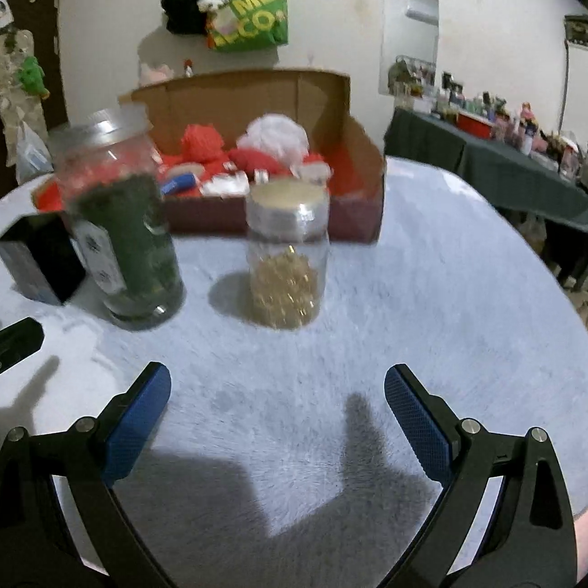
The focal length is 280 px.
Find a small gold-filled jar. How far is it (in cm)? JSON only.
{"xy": [286, 211], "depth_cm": 11.6}
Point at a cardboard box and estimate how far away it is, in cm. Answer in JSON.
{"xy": [226, 101], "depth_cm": 35.9}
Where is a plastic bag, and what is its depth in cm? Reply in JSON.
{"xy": [274, 135], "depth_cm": 31.9}
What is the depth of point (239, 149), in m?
0.314
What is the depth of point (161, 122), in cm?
38.2
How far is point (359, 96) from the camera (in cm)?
105.9
